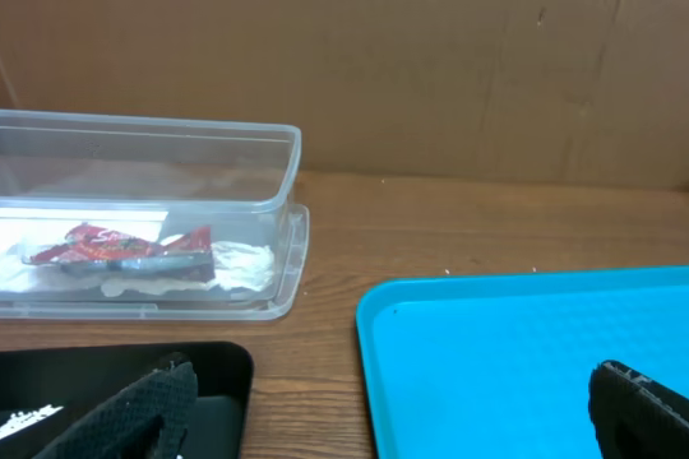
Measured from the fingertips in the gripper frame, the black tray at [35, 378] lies 0.215 m left, 0.114 m down and 0.110 m forward.
